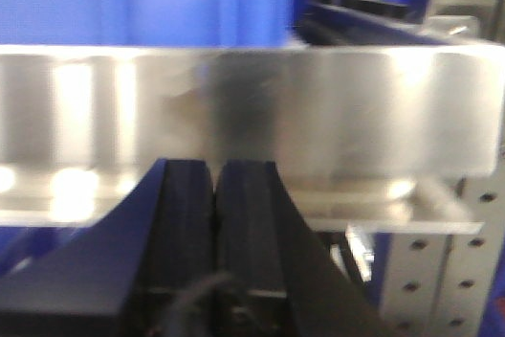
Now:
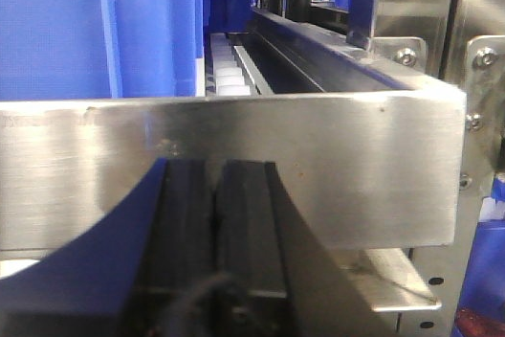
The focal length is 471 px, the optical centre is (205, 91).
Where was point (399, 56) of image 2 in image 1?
[451, 33]
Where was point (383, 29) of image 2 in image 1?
[437, 10]
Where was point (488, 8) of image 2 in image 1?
out of view
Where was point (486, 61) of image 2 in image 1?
out of view
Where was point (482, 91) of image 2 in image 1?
out of view
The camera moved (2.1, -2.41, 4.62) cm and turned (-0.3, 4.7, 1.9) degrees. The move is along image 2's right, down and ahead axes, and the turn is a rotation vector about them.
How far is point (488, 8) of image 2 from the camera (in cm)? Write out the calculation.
Match in image 1: out of view, so can't triangulate
Depth: about 28.2 cm
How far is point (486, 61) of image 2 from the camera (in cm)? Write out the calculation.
Match in image 1: out of view, so can't triangulate
Depth: about 29.9 cm
